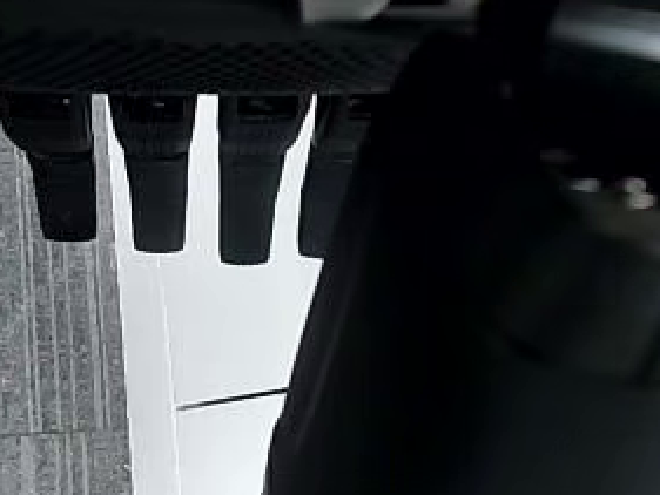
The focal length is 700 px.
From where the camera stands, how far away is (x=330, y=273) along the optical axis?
0.205 feet

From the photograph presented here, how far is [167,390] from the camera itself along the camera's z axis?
2.017 feet

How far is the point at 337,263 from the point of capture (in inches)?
2.42

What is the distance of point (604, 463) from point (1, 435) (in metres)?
0.630

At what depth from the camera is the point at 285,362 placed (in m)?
0.503

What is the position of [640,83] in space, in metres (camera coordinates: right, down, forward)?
(0.021, -0.011, 0.054)

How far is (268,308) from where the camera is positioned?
0.521m

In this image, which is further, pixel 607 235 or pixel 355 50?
pixel 355 50

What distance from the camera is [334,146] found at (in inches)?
4.75

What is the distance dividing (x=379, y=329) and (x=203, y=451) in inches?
21.73

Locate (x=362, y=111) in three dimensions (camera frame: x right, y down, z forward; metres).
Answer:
(0.005, -0.021, 0.112)

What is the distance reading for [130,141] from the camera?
0.125 metres

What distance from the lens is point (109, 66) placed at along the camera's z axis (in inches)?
2.90

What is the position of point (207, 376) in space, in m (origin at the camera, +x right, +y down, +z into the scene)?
(-0.101, 0.106, 0.572)

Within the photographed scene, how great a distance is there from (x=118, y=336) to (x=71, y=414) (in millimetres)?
92

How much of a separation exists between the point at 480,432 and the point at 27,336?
0.638 meters

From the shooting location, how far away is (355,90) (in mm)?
80

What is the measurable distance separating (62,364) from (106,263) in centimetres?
11.5

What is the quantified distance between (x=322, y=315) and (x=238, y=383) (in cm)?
49.3
